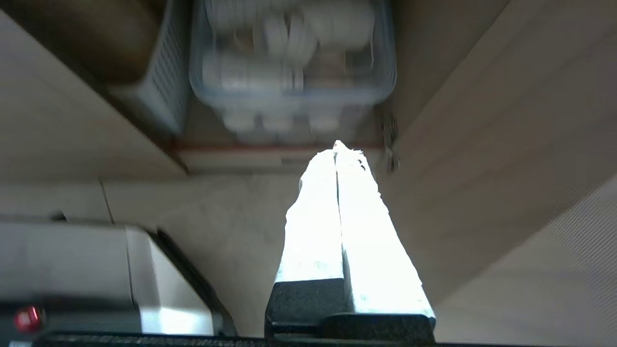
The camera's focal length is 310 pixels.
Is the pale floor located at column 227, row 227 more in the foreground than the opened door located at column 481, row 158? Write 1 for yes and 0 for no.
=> 0
